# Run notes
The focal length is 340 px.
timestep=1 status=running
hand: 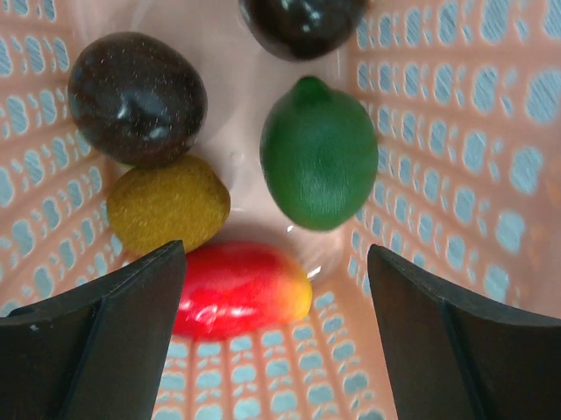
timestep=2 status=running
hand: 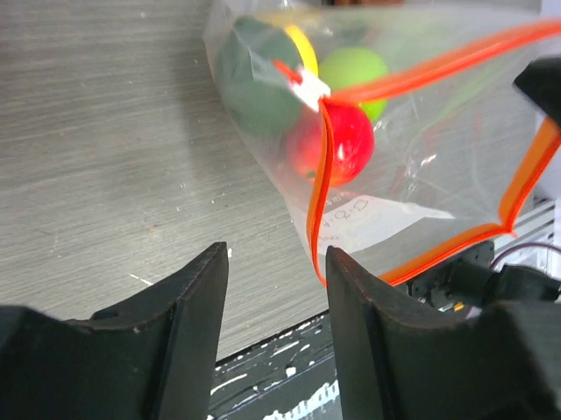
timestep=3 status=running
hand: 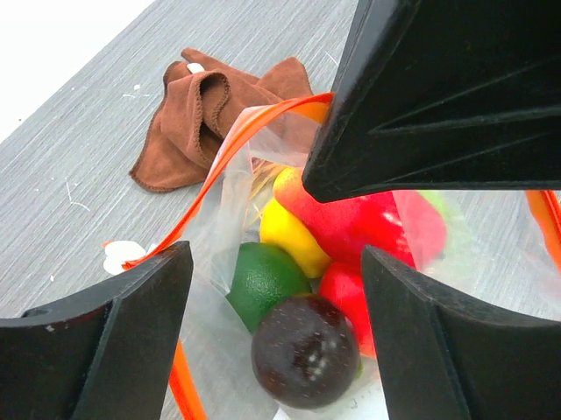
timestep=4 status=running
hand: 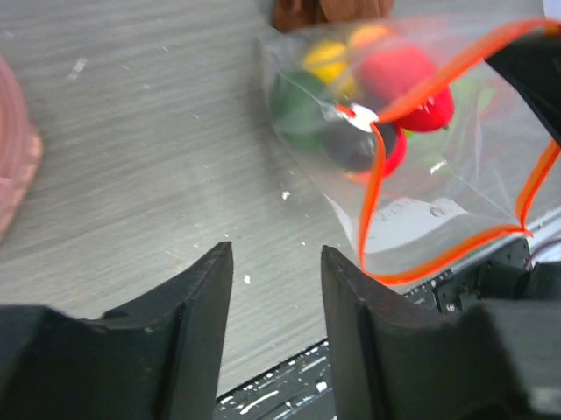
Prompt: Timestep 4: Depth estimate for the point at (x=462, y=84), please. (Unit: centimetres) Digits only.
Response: 49.0

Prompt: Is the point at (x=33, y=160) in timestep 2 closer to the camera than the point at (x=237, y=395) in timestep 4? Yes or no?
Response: yes

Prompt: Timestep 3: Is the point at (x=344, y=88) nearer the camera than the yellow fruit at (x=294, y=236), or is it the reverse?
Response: point at (x=344, y=88)

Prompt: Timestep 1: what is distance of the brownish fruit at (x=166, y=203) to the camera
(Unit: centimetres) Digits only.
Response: 18.8

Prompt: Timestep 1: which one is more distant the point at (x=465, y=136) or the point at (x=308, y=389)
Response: point at (x=308, y=389)

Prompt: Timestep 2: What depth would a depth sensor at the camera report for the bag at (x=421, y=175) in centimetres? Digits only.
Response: 47.5

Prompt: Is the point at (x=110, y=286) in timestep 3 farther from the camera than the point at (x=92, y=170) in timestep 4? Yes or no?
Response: no

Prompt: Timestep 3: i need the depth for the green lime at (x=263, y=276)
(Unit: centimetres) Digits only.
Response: 24.4

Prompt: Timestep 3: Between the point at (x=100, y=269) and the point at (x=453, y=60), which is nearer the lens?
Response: point at (x=453, y=60)

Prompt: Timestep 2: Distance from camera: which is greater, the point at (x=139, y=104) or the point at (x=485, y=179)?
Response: point at (x=485, y=179)

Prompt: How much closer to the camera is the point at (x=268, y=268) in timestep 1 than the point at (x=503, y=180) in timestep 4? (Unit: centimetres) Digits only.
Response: 32.1

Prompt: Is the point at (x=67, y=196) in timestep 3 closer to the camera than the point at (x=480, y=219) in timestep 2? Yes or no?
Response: yes

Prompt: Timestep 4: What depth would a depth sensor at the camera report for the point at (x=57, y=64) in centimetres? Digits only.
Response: 31.0

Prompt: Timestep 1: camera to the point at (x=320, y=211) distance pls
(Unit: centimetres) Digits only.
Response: 18.3

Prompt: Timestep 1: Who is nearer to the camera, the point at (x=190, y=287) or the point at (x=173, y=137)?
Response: point at (x=173, y=137)

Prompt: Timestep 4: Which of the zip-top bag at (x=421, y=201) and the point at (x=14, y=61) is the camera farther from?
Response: zip-top bag at (x=421, y=201)

